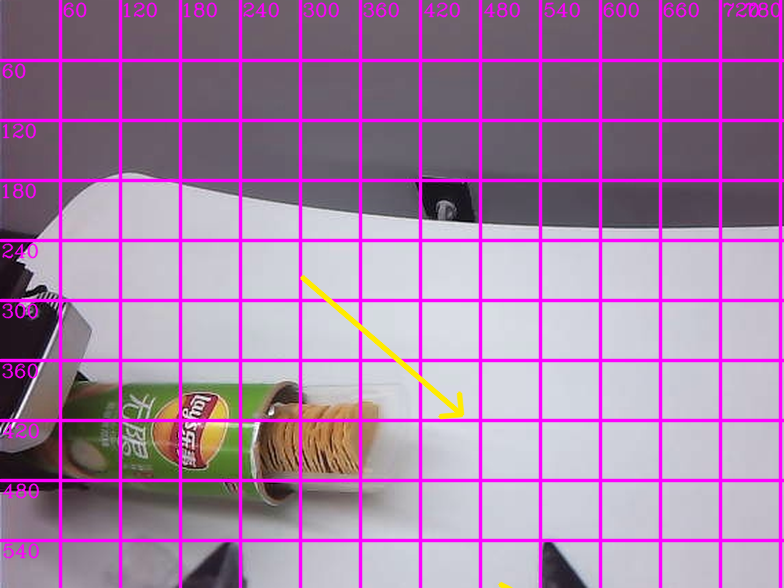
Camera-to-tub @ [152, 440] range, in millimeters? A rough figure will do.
336 mm
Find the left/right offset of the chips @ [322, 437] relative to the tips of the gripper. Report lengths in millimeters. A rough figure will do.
60 mm left
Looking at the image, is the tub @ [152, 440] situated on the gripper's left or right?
left
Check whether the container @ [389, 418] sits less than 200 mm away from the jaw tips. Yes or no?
no
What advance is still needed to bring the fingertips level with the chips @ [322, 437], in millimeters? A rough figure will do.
181 mm
